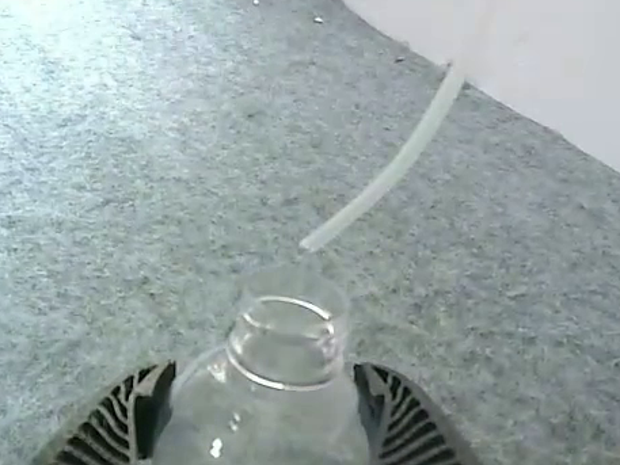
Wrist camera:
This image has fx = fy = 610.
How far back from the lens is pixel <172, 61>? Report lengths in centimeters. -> 41.6cm
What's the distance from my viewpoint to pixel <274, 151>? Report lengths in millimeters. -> 361mm
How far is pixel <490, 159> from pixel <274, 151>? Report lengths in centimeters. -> 13.8cm
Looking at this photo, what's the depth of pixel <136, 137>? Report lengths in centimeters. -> 35.1cm
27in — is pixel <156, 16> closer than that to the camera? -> Yes
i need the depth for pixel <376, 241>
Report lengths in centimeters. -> 31.9cm
